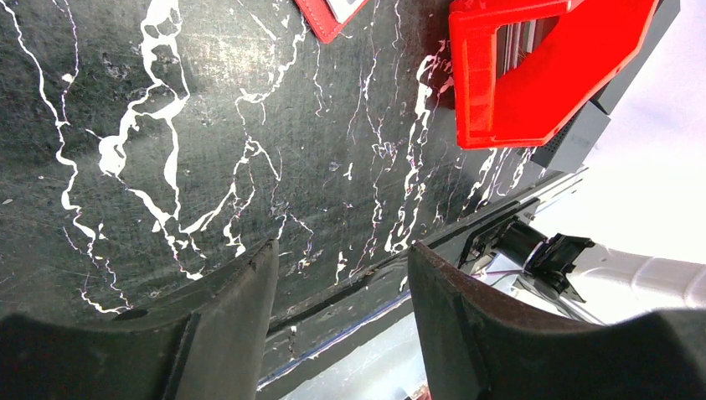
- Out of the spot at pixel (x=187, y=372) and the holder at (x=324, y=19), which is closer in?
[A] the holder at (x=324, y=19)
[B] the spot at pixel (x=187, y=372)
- [B]
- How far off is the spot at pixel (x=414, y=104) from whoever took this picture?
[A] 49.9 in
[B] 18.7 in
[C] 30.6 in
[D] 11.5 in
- [D]
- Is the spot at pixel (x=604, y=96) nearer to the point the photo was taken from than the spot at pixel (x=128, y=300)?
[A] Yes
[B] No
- [B]
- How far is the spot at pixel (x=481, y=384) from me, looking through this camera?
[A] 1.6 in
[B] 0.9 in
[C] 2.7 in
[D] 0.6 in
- [C]
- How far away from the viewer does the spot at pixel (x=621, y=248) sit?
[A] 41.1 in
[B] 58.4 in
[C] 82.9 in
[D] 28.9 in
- [D]
